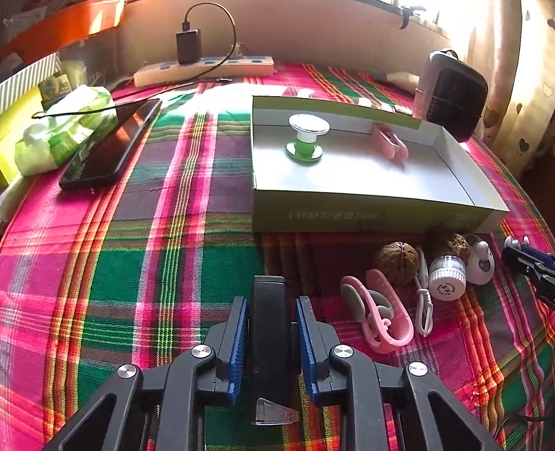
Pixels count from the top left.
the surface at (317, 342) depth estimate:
0.081 m
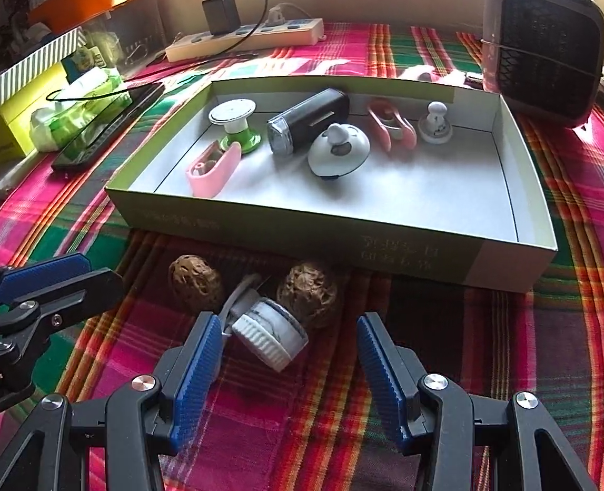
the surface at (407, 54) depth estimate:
0.335 m
